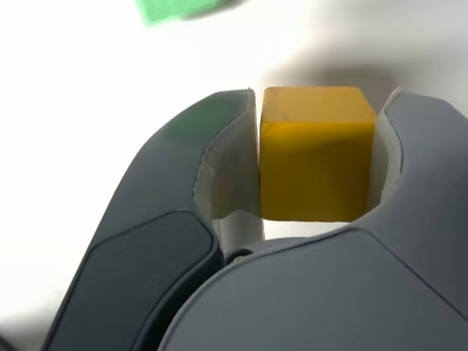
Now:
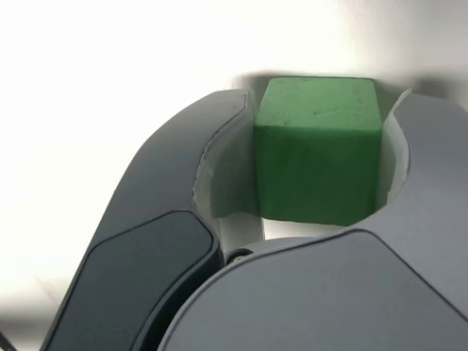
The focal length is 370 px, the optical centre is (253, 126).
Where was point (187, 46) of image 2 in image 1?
out of view
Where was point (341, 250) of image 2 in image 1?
on the gripper
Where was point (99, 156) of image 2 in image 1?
[36, 81]
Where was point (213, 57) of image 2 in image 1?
out of view
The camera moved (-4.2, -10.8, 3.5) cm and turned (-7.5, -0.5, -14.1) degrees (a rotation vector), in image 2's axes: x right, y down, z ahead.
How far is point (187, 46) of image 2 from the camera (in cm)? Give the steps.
Match in image 1: out of view, so can't triangulate
Estimated depth ≈ 15.3 cm
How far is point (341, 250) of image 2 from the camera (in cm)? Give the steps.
Match in image 1: it moves with the camera, so can't triangulate
Estimated depth ≈ 6.1 cm
